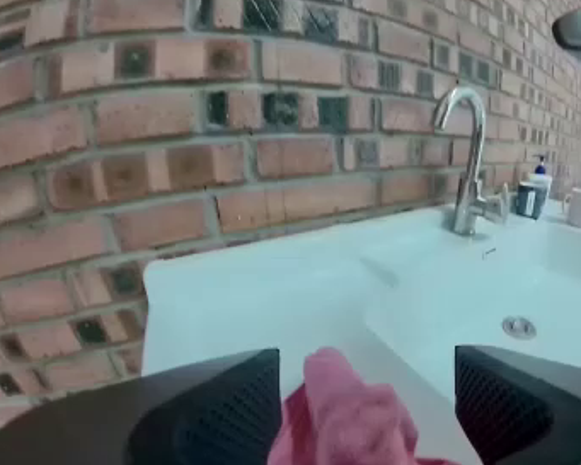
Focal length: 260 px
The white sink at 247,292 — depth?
~33.3 cm.
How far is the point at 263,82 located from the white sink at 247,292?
~25.8 cm.
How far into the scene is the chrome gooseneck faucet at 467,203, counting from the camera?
~38.0 cm.
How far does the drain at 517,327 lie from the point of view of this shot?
~31.6 cm.
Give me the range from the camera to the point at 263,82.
~29.4 cm.
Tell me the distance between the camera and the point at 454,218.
~41.3 cm.
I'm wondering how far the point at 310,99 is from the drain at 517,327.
~50.0 cm.
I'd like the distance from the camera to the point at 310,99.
~31.8 cm.
